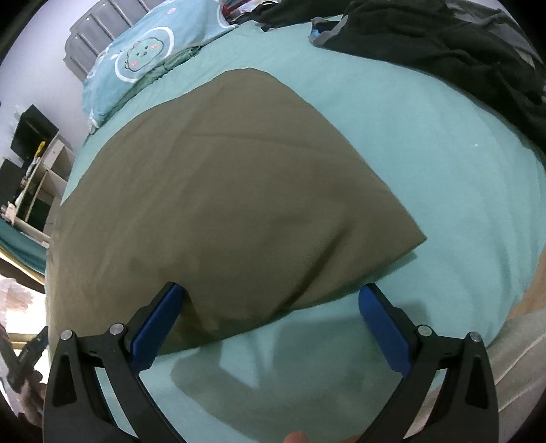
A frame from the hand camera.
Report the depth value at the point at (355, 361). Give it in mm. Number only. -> 91
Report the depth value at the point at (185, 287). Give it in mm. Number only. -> 118
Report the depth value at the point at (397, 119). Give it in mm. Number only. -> 157
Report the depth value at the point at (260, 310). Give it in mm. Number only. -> 111
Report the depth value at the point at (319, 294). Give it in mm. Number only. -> 105
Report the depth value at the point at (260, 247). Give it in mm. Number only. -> 114
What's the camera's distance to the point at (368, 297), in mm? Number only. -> 93
